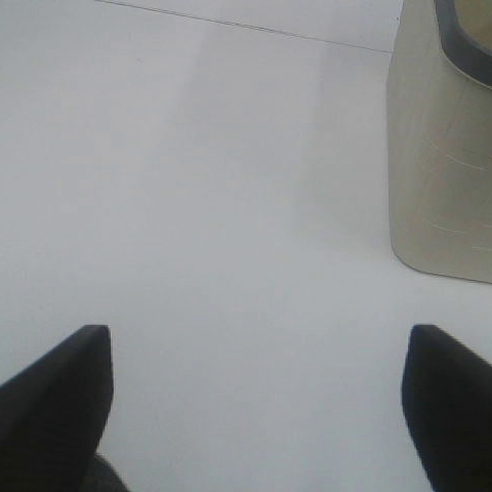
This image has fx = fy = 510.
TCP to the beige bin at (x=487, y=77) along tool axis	21.3 cm
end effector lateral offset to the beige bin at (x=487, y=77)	14.0 cm to the right
